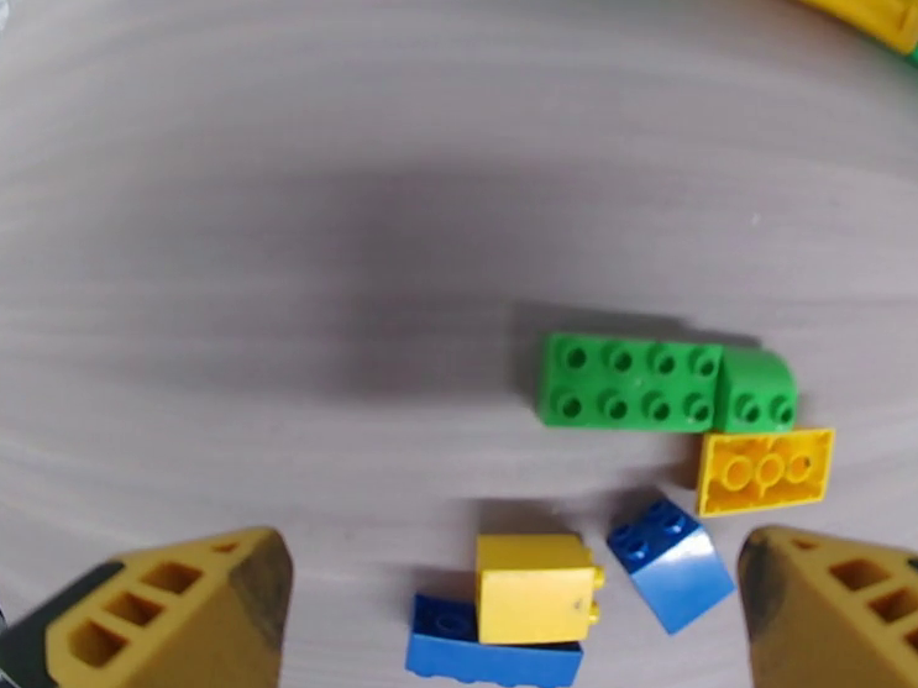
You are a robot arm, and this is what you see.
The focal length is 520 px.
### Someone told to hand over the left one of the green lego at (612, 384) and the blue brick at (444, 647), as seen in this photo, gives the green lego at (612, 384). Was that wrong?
yes

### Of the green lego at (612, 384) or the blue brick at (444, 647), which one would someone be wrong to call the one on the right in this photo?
the blue brick

